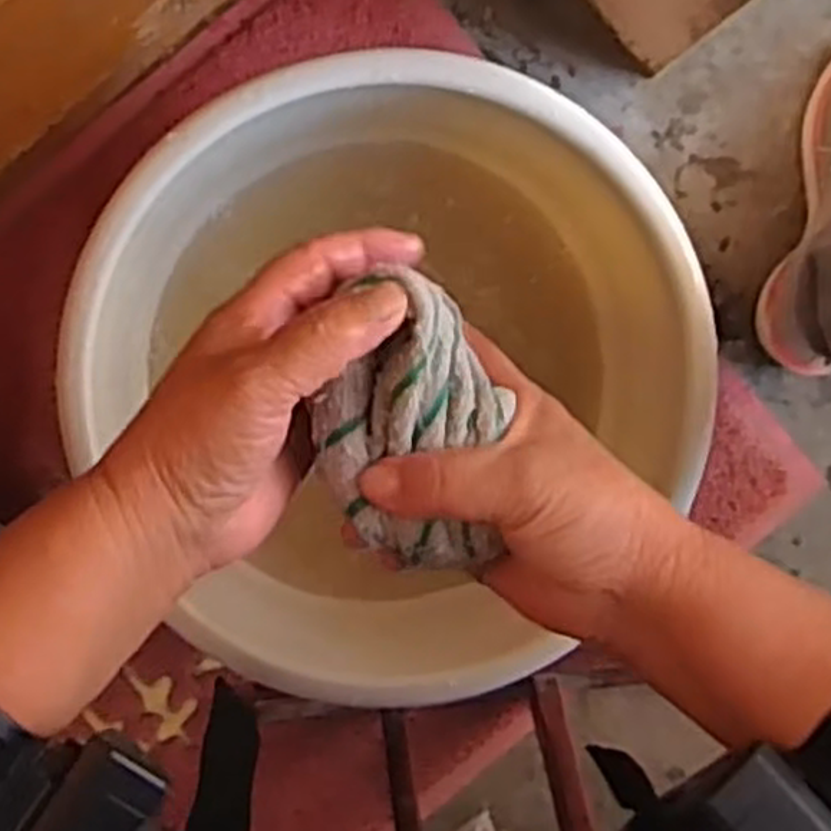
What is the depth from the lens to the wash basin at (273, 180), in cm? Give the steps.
Edge pixels: (54, 377), (718, 377)
Actual span across the view: about 42.4 cm
Span in the image = 718 - 54 = 664 px
Focal length: about 1040 px
Distance = focal length * actual span / span in the image = 1040 * 42.4 / 664 = 66.4 cm
